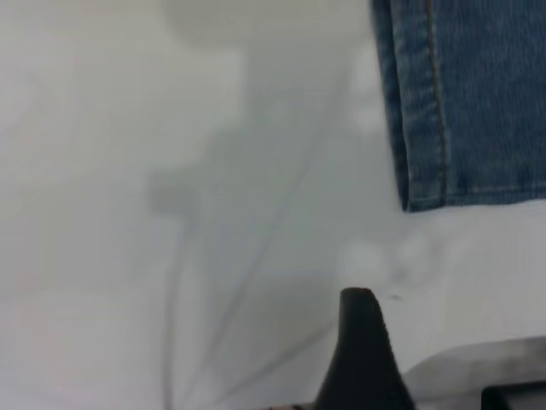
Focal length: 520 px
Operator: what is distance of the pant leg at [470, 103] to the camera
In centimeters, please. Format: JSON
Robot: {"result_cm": 24.4}
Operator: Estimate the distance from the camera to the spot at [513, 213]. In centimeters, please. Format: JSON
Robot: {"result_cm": 26.8}
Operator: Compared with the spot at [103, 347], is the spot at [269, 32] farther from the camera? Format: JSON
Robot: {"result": false}
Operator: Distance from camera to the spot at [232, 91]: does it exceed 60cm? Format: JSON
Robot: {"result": false}
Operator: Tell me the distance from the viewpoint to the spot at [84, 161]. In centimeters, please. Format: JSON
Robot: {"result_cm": 24.9}
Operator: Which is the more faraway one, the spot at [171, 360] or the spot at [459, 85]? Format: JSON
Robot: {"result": "spot at [171, 360]"}
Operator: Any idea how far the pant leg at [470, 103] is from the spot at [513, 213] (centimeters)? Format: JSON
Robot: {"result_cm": 6.4}
